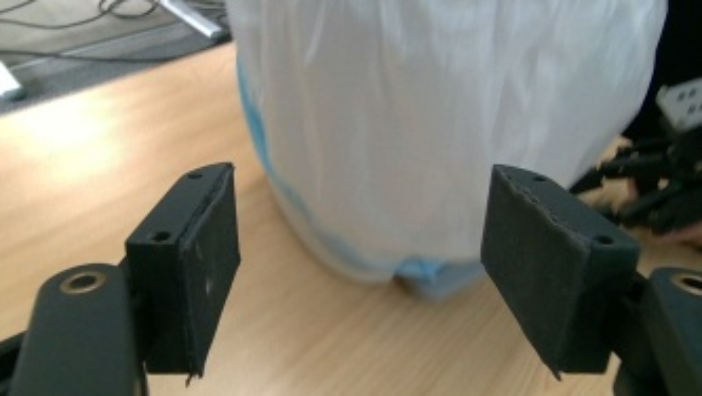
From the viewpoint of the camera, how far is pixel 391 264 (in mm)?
303

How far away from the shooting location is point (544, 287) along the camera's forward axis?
88 mm

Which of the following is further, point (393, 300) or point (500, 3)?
point (393, 300)

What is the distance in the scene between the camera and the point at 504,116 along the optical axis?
207mm

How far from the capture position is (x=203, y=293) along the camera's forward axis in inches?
3.28

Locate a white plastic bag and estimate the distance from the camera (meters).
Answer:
(433,100), 0.199 meters

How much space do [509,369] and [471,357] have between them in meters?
0.027

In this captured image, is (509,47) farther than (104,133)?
No

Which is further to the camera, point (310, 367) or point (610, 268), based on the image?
point (310, 367)

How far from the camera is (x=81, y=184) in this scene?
37.2cm

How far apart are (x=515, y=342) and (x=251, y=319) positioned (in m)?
0.191

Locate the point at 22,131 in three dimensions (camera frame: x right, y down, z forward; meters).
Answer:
(-0.303, -0.061, 0.405)

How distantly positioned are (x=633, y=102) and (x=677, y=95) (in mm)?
154

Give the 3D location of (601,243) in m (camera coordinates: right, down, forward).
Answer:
(0.042, 0.008, 0.079)

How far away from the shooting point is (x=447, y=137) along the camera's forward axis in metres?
0.209

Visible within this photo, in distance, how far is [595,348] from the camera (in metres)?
0.083

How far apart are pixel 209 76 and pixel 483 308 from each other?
1.253ft

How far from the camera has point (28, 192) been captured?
0.356 metres
